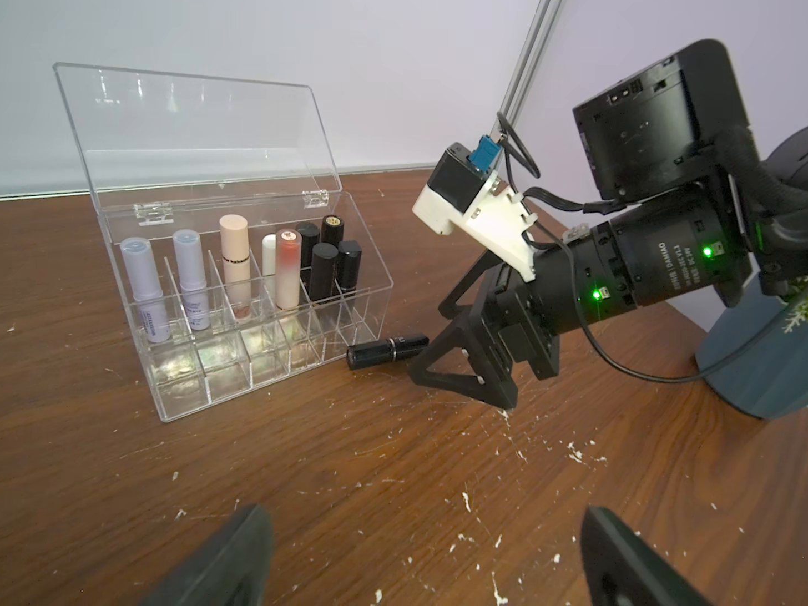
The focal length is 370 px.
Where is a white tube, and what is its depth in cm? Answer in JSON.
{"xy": [137, 253], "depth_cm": 24.8}
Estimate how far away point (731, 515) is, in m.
0.335
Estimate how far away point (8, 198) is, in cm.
36.5
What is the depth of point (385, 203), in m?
0.554
